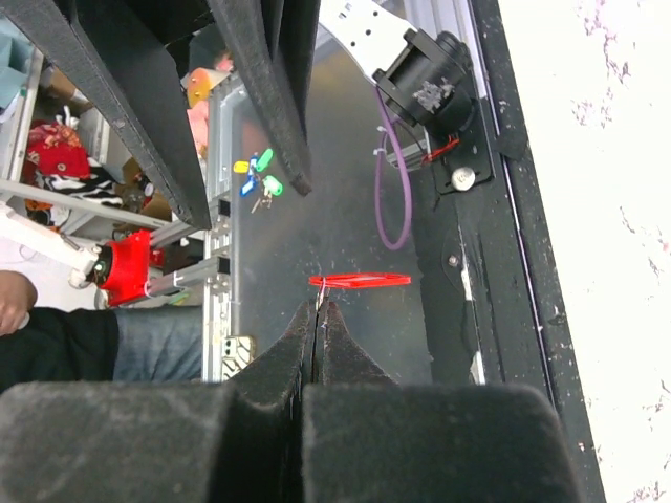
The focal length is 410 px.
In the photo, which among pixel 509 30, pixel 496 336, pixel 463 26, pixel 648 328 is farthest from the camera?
pixel 463 26

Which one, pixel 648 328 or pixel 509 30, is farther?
pixel 509 30

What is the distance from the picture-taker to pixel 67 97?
183.4cm

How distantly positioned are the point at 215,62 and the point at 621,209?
2.21 meters

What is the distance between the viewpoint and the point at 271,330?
2.206 ft

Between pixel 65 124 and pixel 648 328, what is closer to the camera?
pixel 648 328

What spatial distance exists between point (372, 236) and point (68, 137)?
168.4 cm

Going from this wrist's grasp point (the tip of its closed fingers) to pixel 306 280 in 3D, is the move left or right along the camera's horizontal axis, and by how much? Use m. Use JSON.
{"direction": "left", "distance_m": 0.043}

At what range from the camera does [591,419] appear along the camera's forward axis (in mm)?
379

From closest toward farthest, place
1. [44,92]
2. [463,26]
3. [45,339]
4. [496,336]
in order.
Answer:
[496,336], [463,26], [45,339], [44,92]

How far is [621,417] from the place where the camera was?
0.37 metres

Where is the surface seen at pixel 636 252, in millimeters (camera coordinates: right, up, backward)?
(279, 2, -380)

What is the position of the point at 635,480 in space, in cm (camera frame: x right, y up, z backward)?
(25.7, -19.6, -35.2)

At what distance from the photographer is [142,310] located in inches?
42.05

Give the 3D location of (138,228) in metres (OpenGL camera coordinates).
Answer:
(-0.985, 0.122, -2.021)

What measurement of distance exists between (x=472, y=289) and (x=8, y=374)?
922mm

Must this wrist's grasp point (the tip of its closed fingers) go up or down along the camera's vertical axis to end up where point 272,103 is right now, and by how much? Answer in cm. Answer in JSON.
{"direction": "up", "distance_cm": 6.0}

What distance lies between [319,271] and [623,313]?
15.21 inches

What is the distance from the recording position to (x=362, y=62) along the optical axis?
16.27 inches

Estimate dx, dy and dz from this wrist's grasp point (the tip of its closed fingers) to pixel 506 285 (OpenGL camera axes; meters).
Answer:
(0.191, -0.015, -0.302)

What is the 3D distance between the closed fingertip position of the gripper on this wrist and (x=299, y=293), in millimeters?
501

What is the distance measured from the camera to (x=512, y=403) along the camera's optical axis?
33 millimetres

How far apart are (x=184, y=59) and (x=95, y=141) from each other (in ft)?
2.89

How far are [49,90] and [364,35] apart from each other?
1.95 meters

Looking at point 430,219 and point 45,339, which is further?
point 45,339

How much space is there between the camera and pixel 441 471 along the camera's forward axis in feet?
0.10

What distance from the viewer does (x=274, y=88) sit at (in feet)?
0.36
